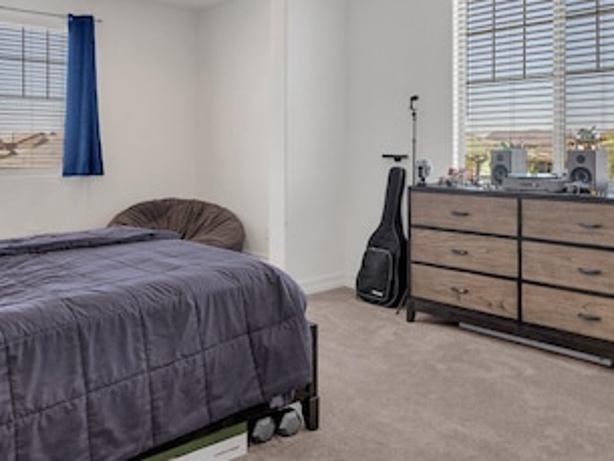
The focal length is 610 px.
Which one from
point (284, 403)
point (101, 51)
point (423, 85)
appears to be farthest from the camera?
point (101, 51)

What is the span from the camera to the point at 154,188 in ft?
19.6

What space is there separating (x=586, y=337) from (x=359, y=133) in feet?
7.53

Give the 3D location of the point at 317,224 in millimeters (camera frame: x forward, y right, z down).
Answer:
(4844, 78, -67)

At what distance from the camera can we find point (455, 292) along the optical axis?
3826 mm

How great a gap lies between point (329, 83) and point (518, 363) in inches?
99.6

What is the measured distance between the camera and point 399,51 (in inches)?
176

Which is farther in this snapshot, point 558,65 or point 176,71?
point 176,71

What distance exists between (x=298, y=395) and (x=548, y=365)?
1.50 m

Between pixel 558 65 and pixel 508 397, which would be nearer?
pixel 508 397

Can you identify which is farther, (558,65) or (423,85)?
(423,85)

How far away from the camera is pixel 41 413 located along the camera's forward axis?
1.81 metres

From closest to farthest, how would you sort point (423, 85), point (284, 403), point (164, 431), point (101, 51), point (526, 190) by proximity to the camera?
point (164, 431) < point (284, 403) < point (526, 190) < point (423, 85) < point (101, 51)

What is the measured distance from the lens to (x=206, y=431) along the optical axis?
224 cm

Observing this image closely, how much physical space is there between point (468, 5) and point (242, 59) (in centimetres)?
228

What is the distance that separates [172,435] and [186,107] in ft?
14.8

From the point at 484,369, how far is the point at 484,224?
0.84 m

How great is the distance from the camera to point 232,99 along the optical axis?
577 centimetres

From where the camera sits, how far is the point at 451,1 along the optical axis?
13.6 ft

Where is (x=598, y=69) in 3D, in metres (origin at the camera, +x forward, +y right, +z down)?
(3.51, 1.72, -0.96)

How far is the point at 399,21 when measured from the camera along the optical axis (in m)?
4.45

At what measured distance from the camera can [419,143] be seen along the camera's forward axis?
4.43 meters

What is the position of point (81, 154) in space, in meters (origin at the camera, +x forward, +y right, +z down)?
(5.29, -1.99, -0.69)
